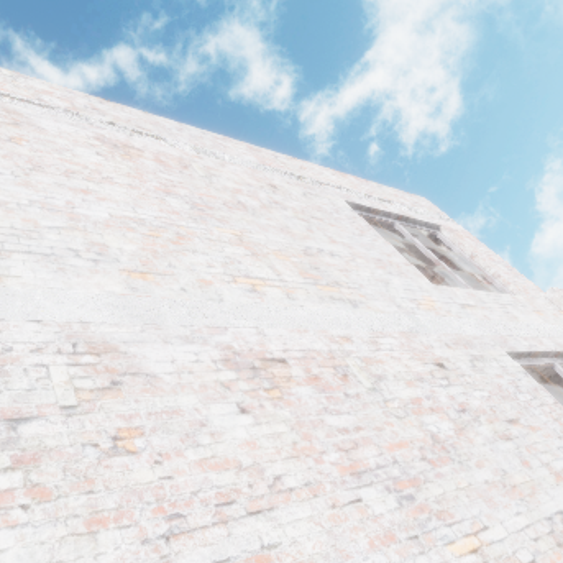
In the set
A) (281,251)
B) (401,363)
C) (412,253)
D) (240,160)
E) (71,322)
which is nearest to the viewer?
(71,322)

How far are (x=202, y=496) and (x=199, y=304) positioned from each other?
5.58 feet

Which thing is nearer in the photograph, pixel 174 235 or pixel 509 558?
pixel 509 558

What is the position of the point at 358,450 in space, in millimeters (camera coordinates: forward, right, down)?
(3345, 507, 1109)

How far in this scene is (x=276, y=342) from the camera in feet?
13.1

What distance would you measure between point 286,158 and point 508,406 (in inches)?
217

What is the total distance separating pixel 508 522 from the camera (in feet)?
11.1

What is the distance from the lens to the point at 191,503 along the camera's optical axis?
248 cm

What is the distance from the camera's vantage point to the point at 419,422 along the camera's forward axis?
3.93 metres

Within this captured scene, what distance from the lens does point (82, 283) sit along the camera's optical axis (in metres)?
3.57

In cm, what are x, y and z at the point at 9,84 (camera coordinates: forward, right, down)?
(601, -299, -215)

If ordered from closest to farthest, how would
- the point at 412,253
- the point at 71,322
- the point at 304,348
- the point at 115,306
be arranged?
the point at 71,322 < the point at 115,306 < the point at 304,348 < the point at 412,253

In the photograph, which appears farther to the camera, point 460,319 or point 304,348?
point 460,319

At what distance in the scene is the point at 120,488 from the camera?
2.39 metres

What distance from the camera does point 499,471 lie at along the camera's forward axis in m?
3.85

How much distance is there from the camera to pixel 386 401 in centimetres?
398

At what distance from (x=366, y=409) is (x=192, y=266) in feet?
6.02

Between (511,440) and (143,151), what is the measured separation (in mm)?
4847

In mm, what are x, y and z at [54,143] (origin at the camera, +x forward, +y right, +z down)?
(5245, -2187, -1317)

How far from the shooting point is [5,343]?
9.27 ft

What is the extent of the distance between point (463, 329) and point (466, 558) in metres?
3.36

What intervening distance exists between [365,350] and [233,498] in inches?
86.4

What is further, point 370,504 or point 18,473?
point 370,504
